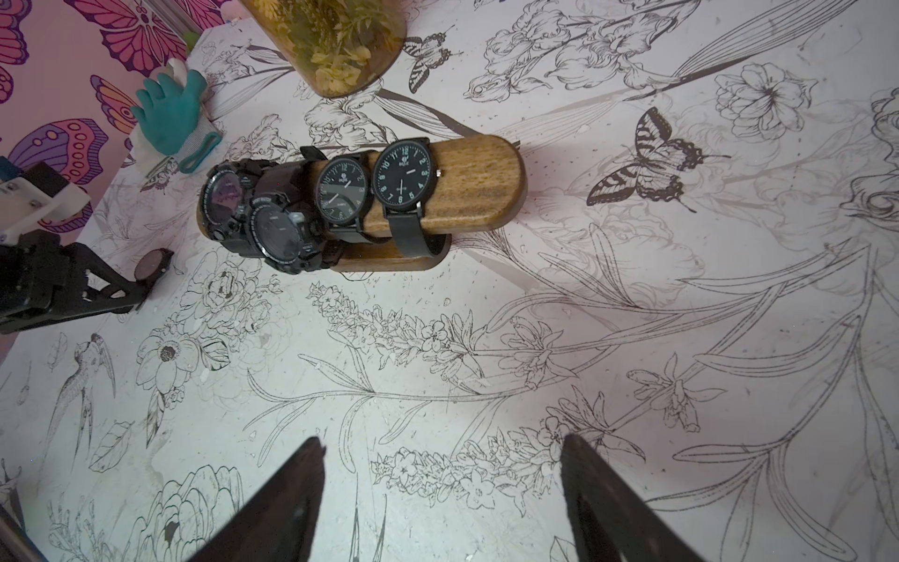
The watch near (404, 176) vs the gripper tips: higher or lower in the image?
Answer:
The watch near (404, 176) is higher in the image.
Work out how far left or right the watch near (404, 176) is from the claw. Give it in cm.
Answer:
It's 2.4 centimeters left.
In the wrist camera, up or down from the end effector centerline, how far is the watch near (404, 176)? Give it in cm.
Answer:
Looks like 5.3 centimeters up.
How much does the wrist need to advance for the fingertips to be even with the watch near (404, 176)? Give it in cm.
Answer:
12.8 centimeters.
